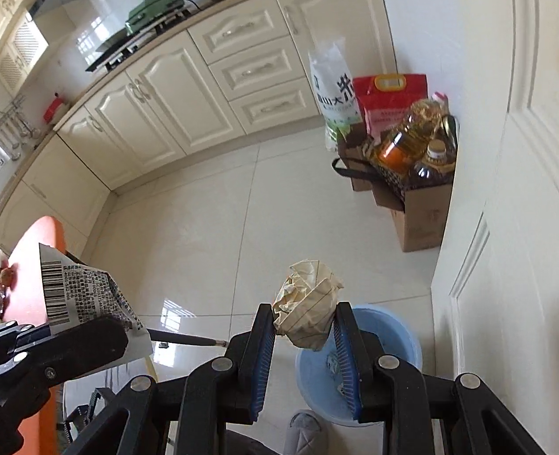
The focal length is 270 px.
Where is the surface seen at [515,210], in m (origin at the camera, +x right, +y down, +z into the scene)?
(0.197, -0.018, 0.166)

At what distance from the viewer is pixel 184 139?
140.0 centimetres

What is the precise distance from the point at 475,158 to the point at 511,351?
21.5cm

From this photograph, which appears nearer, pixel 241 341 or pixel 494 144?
pixel 241 341

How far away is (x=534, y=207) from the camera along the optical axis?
0.13m

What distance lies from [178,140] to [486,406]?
5.181 feet

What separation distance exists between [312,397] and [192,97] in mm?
1296

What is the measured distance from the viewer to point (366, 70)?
1000 millimetres

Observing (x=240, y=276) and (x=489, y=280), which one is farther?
(x=240, y=276)

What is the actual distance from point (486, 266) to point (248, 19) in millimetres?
1128

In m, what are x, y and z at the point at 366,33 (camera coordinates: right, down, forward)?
(0.329, -0.790, 0.856)

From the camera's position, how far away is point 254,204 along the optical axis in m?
1.15

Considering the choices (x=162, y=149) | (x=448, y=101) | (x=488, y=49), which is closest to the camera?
(x=488, y=49)

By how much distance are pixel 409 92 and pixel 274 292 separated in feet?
2.54

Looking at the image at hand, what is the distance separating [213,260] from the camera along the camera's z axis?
1.06 m

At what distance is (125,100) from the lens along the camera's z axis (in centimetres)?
116.0

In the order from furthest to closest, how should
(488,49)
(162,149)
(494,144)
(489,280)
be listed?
(162,149)
(489,280)
(494,144)
(488,49)

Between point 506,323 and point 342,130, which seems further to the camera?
point 342,130

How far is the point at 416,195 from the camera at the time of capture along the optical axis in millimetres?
581

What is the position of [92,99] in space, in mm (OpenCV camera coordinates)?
(-1041, -713, 1123)

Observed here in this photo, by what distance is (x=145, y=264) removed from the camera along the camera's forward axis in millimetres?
1224

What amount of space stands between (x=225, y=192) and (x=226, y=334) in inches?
26.36

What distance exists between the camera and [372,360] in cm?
7.7
